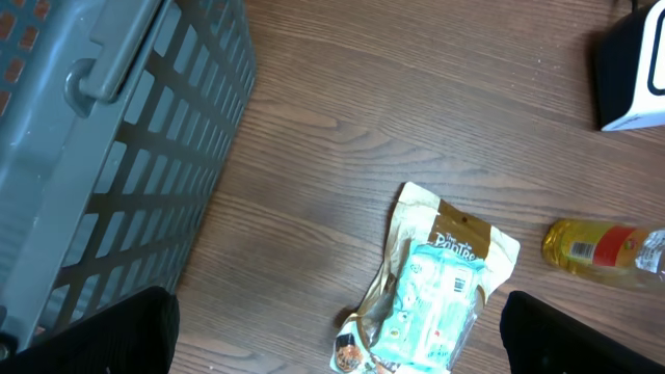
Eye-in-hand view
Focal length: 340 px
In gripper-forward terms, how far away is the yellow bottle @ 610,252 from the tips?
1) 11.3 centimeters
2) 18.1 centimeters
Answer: 2
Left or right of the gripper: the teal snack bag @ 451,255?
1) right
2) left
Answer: 1
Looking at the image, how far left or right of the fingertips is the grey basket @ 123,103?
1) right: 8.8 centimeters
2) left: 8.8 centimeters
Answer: 2
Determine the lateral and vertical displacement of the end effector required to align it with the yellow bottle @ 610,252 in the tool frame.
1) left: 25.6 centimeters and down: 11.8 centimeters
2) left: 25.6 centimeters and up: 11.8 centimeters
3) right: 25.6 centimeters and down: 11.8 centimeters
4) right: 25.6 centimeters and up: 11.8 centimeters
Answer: 3
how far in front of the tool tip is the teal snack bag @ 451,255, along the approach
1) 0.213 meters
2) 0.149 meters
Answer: 1
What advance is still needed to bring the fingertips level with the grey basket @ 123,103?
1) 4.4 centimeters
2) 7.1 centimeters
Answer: 2
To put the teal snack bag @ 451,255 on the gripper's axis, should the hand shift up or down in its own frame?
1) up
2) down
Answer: 2
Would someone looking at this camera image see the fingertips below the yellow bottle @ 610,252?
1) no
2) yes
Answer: 2
